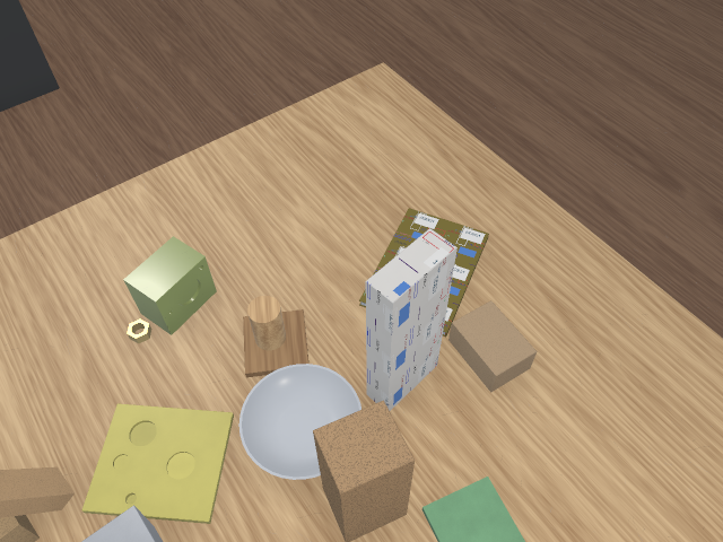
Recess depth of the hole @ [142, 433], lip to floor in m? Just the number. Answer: 0.005
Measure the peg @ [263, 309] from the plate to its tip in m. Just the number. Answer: 0.065
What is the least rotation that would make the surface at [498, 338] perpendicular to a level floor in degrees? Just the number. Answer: 90
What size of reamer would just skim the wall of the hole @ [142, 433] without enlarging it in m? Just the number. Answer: 0.032
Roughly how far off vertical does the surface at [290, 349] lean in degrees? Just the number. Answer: 90
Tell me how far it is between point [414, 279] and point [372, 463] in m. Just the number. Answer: 0.169
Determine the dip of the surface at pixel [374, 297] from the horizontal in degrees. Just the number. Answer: 90
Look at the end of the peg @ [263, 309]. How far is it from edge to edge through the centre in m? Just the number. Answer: 0.039
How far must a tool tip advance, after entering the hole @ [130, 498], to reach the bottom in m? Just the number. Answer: 0.005
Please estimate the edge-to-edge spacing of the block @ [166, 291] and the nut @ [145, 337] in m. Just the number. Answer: 0.008
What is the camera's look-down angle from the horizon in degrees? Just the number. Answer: 53
